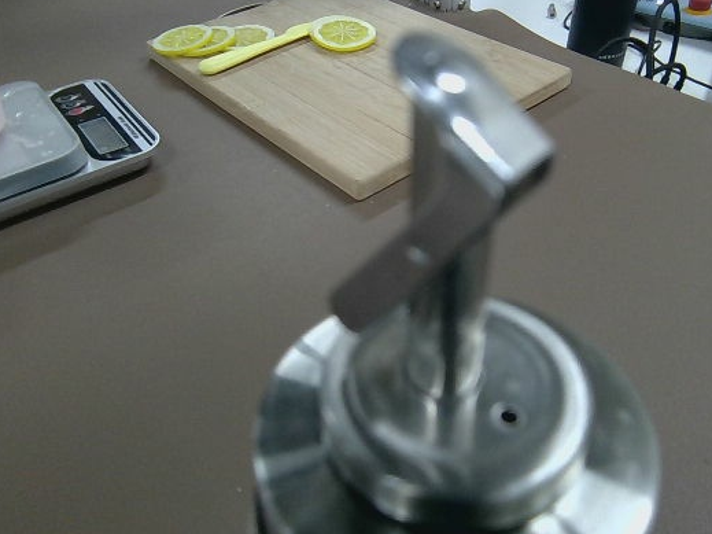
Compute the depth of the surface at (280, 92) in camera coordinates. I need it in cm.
About 52.4 cm from the camera.
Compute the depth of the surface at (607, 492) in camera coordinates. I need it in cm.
About 12.5 cm from the camera.
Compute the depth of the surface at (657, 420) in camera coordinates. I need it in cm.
About 29.8 cm from the camera.
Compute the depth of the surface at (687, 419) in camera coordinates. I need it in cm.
About 29.8 cm from the camera.
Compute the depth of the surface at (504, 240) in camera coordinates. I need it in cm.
About 39.8 cm from the camera.
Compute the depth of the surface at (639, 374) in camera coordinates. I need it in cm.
About 31.8 cm from the camera.
